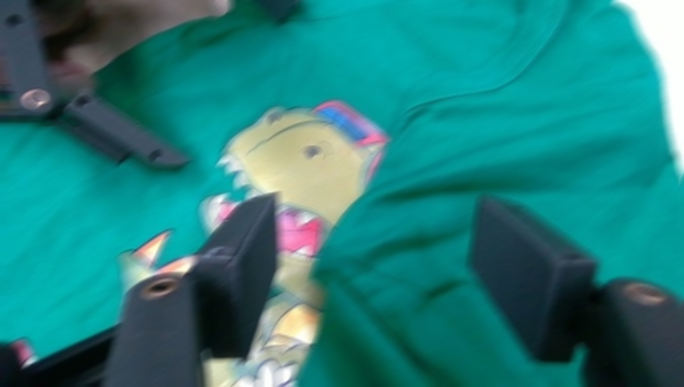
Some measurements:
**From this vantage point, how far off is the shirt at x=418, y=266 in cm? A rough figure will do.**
Approx. 12 cm

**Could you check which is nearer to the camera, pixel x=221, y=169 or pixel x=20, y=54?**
Pixel x=20, y=54

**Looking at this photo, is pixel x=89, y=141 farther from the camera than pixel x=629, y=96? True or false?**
False

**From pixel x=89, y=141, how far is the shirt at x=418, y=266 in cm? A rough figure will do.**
Approx. 12 cm

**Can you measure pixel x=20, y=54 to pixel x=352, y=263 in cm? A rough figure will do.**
Approx. 12 cm

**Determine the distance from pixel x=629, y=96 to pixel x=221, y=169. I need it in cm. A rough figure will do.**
Approx. 18 cm

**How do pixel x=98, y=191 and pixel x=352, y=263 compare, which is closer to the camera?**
Pixel x=352, y=263

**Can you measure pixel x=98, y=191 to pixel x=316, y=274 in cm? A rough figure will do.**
Approx. 10 cm

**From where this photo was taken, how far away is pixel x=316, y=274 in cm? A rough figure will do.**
Approx. 12 cm

